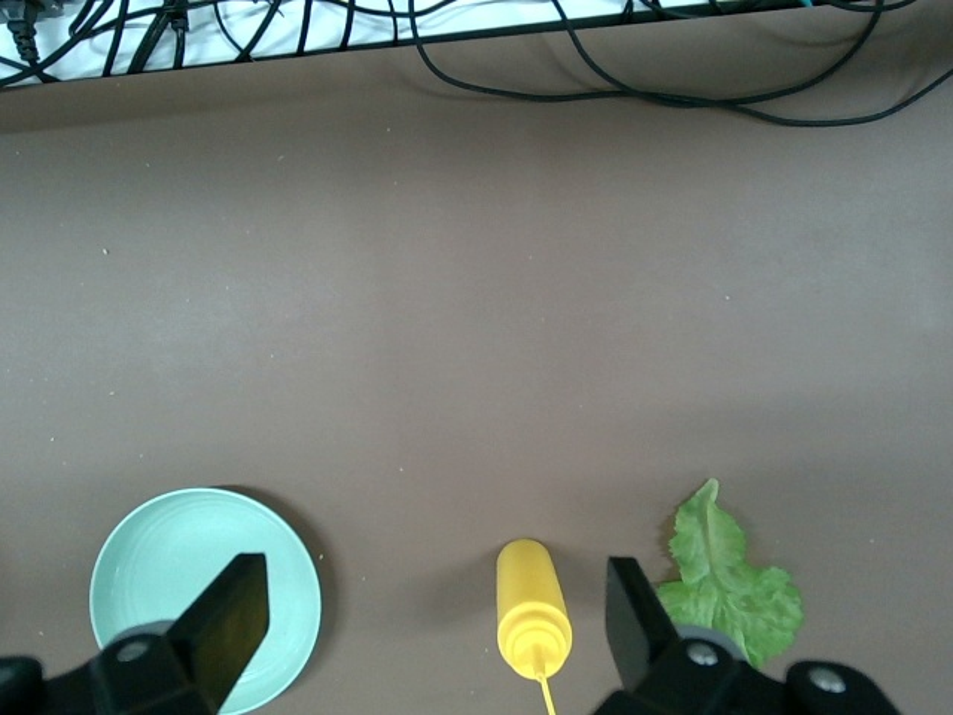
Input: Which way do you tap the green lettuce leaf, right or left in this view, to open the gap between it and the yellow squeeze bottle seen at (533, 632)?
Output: right
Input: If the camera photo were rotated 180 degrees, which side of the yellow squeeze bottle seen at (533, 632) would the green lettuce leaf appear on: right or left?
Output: left
